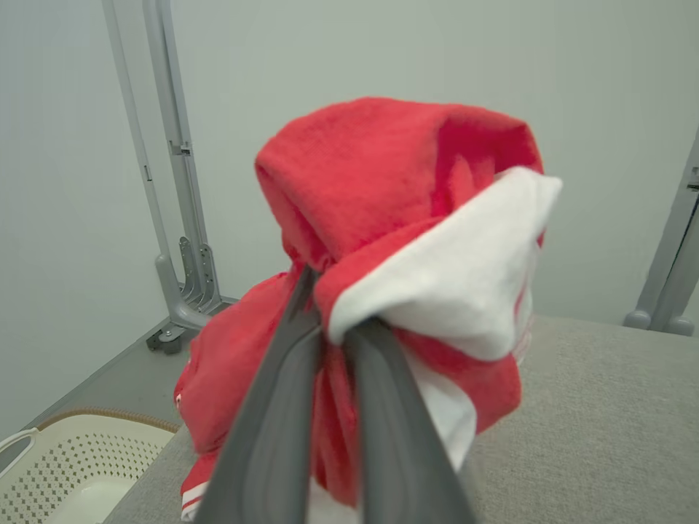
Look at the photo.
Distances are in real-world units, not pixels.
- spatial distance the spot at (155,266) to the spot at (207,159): 11.4 in
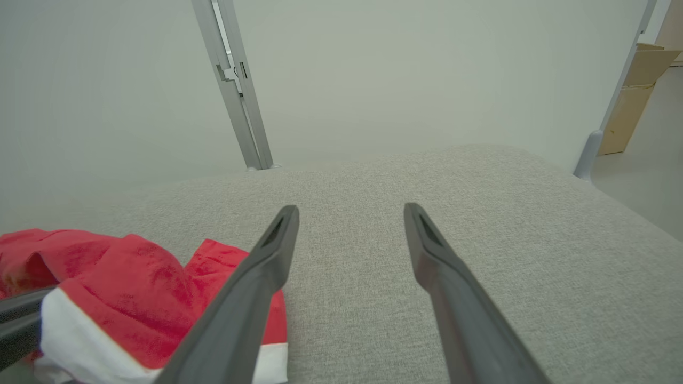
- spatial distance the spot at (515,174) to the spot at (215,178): 17.2 in
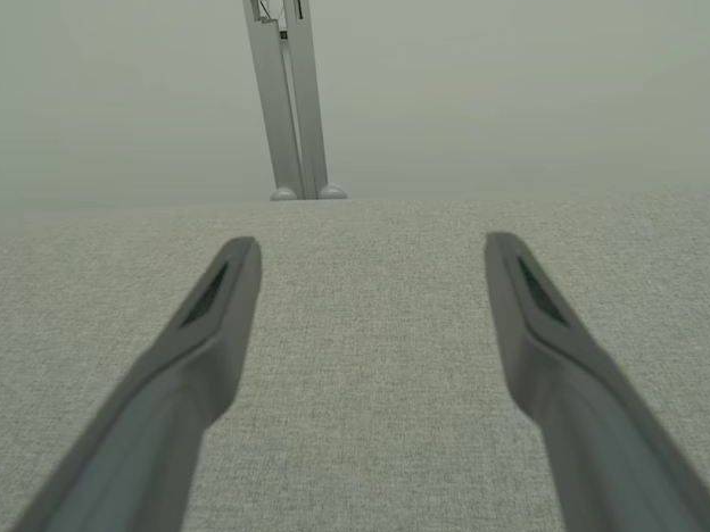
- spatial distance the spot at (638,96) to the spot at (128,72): 25.3 in
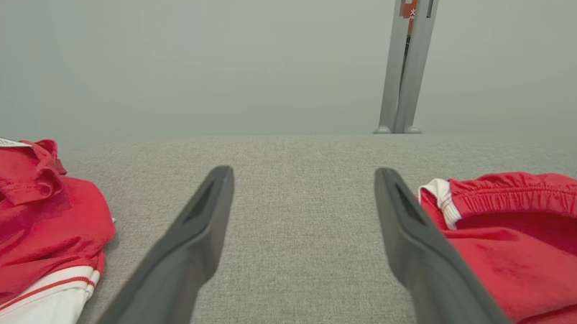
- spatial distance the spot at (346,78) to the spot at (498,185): 19.2 in
